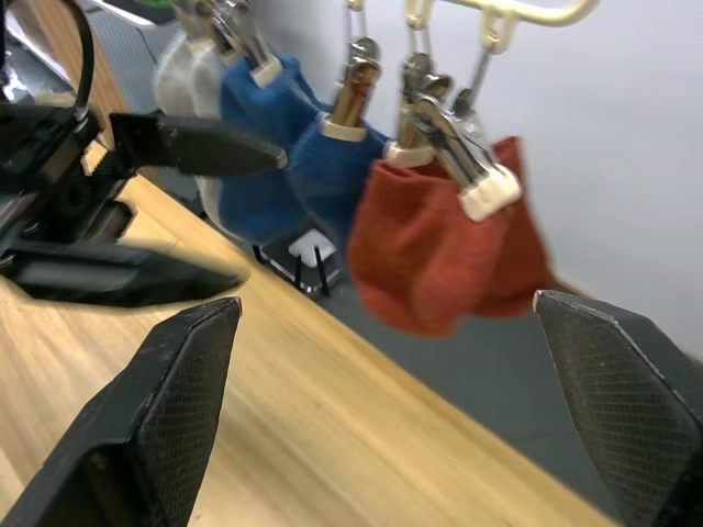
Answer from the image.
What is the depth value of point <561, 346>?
3.7 in

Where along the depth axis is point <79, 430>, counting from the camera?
2.4 in

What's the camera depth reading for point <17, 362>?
14.1 in

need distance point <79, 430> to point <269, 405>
11.2 in

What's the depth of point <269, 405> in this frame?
13.0 in

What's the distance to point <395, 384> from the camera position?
13.3 in

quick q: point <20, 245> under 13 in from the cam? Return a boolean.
true

